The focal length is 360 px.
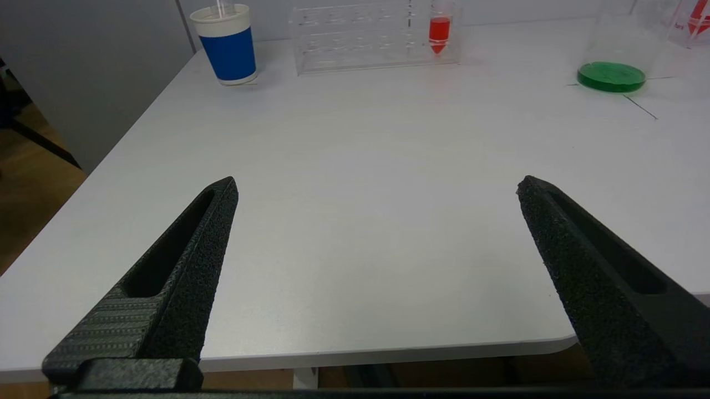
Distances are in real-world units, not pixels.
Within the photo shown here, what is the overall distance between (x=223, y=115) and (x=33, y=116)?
8.372 ft

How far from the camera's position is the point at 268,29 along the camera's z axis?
66.9 cm

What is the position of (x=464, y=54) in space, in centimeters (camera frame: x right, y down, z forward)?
(17.5, -22.1, 55.2)

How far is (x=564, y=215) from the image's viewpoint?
9.8 cm

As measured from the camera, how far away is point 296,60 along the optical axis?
538mm

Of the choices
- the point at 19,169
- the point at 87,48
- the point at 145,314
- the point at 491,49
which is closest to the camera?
the point at 145,314

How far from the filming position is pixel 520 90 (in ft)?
1.478

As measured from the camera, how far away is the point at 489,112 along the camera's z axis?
414mm

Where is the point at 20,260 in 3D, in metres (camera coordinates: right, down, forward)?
(-0.270, 0.052, 0.290)

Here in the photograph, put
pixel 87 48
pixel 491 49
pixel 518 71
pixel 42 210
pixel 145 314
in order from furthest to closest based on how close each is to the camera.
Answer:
pixel 42 210, pixel 87 48, pixel 491 49, pixel 518 71, pixel 145 314

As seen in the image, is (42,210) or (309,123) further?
(42,210)

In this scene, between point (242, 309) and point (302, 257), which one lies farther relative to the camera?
point (302, 257)

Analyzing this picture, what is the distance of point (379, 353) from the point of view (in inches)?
8.44

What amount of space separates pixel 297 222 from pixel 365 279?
8.2 centimetres

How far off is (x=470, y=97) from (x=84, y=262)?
0.435 metres

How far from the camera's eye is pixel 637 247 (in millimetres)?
256

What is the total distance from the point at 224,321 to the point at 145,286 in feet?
0.565

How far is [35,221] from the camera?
1.537m

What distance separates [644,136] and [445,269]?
0.915 ft

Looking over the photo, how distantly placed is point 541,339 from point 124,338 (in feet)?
0.723

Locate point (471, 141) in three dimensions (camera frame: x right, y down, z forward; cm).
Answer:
(12.4, -5.7, 37.1)

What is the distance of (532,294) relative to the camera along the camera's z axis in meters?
0.234
